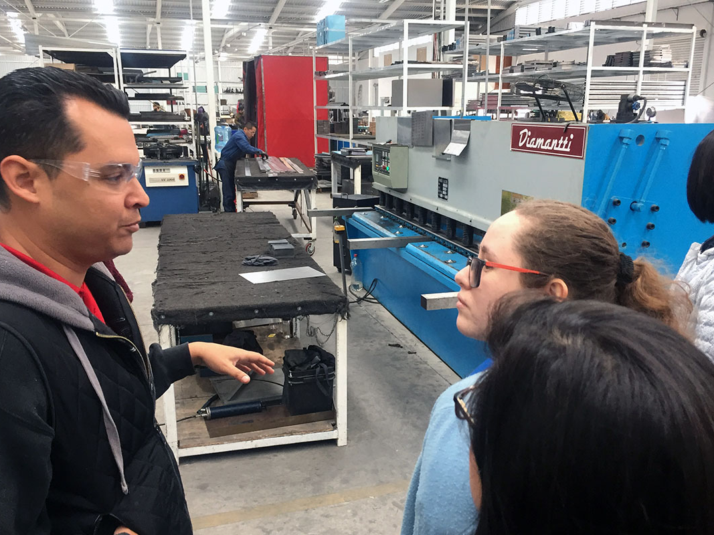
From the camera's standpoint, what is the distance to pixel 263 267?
2.76 m

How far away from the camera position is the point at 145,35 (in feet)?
52.7

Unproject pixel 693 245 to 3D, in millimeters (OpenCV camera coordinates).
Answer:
(995, -64, 1579)

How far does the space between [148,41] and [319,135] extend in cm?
1165

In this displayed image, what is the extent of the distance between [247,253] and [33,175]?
2139mm

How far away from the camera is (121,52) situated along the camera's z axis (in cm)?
647

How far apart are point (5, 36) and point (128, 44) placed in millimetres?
3473

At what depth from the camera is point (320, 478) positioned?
2.36 metres

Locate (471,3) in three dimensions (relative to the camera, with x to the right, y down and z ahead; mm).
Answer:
(2519, -5806, 11869)

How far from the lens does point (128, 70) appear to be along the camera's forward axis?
262 inches

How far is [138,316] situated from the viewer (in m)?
4.26

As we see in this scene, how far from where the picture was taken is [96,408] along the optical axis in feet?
2.93

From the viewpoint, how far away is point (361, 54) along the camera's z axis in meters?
13.0

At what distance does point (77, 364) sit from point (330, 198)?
8.59 metres

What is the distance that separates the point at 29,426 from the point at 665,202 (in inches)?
84.3

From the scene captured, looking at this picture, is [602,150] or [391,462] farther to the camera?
[391,462]

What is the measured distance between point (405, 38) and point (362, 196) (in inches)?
62.9

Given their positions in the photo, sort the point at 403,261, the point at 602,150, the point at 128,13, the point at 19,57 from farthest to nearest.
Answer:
the point at 19,57
the point at 128,13
the point at 403,261
the point at 602,150

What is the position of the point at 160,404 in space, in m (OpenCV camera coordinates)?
(-1.05, 0.74, 2.93)

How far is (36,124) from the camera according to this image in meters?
0.87

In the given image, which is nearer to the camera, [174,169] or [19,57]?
[174,169]

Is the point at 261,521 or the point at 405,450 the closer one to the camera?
the point at 261,521

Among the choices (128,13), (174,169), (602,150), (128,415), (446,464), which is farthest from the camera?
(128,13)
